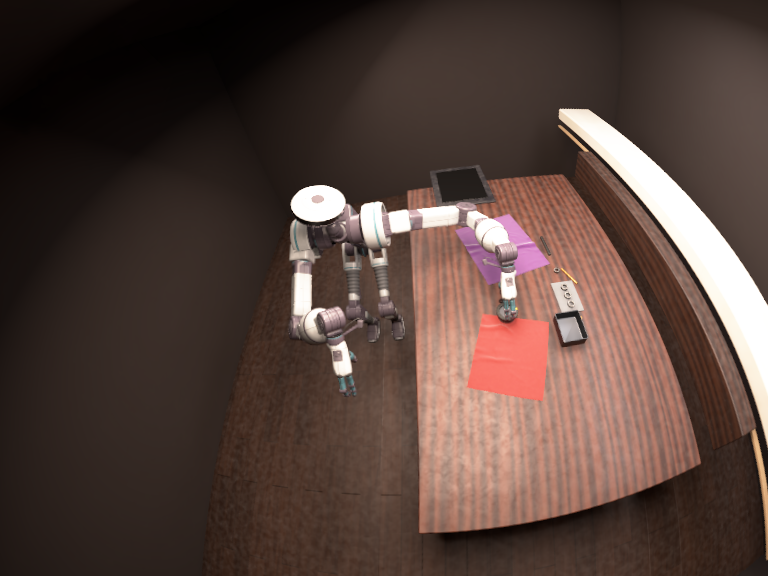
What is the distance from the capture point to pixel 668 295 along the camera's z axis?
1129 mm

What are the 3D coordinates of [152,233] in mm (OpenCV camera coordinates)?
(-1590, -374, 1709)

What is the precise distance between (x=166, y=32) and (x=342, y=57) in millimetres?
1666

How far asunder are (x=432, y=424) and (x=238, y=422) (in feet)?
5.719

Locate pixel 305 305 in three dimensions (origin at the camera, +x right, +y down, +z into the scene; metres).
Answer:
(-0.377, 0.084, 1.465)

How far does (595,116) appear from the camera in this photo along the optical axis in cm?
203.0

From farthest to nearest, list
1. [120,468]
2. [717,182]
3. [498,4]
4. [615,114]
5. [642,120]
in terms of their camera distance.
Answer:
[615,114]
[642,120]
[498,4]
[717,182]
[120,468]

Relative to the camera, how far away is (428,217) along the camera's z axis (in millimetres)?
1540

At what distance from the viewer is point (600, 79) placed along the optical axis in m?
2.217

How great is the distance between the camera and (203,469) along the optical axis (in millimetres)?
1789

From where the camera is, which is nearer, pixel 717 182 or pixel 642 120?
pixel 717 182

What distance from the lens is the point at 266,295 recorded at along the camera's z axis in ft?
9.863

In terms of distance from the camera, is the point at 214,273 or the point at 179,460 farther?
the point at 214,273

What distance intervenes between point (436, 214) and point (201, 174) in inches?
80.83

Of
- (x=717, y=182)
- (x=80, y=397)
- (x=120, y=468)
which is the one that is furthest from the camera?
(x=717, y=182)

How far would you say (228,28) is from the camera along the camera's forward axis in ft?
6.569

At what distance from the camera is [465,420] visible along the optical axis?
116.7 cm

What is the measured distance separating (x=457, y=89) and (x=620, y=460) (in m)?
3.166

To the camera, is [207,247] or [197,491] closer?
[197,491]

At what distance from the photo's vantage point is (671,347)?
1668 mm

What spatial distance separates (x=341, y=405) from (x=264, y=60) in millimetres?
3190

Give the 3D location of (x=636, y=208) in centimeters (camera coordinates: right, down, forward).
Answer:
(150.9, -47.5, 139.3)

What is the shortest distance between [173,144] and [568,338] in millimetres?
2926
